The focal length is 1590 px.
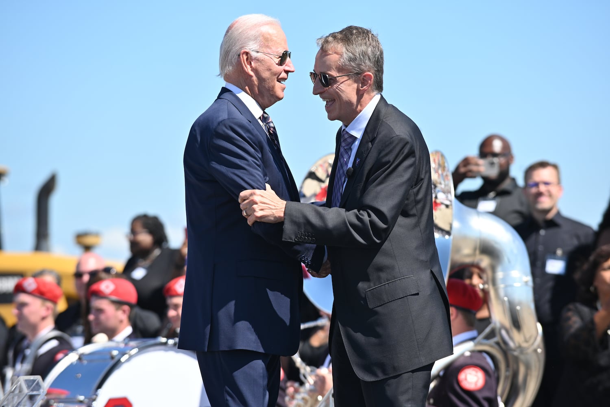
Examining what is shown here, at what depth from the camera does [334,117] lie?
20.9ft

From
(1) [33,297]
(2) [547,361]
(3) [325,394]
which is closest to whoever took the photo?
(3) [325,394]

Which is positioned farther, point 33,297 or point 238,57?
point 33,297

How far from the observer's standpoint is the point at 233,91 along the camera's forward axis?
6.58m

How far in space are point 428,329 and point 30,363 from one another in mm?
7615

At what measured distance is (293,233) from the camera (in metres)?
5.82

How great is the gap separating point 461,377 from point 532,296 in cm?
134

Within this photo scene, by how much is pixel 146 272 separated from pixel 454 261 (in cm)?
535

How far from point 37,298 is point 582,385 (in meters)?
5.56

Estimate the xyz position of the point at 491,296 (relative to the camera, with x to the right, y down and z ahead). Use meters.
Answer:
(1.15, 0.57, 9.77)

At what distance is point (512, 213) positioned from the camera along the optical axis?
40.9ft

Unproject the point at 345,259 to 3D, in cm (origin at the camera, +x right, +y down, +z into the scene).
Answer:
(15, 21, 602)

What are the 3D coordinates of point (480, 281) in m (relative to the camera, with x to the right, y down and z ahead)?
(1.10, 0.48, 9.93)

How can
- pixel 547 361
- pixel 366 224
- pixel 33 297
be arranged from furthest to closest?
pixel 33 297
pixel 547 361
pixel 366 224

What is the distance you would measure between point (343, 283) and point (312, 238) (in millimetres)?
294

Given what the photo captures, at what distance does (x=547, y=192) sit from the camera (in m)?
11.9

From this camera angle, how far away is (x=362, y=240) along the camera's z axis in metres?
5.71

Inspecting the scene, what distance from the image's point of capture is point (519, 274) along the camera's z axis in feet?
32.0

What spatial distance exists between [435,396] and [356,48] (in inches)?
127

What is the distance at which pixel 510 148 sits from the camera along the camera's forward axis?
504 inches

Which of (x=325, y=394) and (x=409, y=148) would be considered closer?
(x=409, y=148)

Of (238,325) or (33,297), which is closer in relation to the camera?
(238,325)

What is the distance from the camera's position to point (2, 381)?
14.9 m
